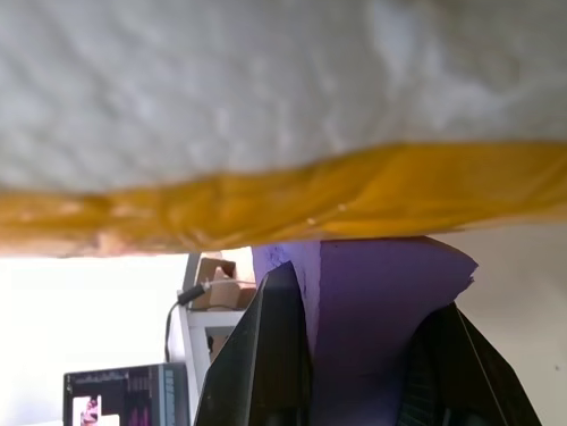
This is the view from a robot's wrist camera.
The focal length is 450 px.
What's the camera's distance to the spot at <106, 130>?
5.0 centimeters

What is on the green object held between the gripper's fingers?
The held object is purple, not green.

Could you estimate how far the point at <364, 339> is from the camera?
6.7 centimeters

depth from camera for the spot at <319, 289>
6.1 centimeters

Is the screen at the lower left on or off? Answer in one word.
On

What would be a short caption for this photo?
Black gripper holding a purple block

